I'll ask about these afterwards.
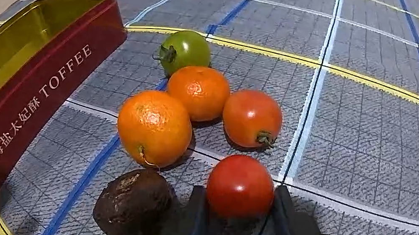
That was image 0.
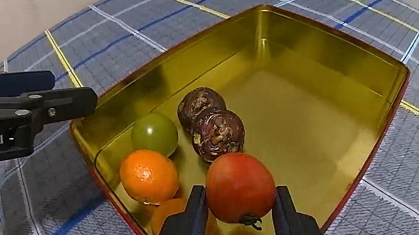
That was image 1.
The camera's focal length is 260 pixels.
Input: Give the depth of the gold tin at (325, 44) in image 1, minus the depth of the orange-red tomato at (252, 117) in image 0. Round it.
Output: 11 centimetres.
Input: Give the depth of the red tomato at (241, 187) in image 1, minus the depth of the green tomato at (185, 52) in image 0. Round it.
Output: -6 centimetres.
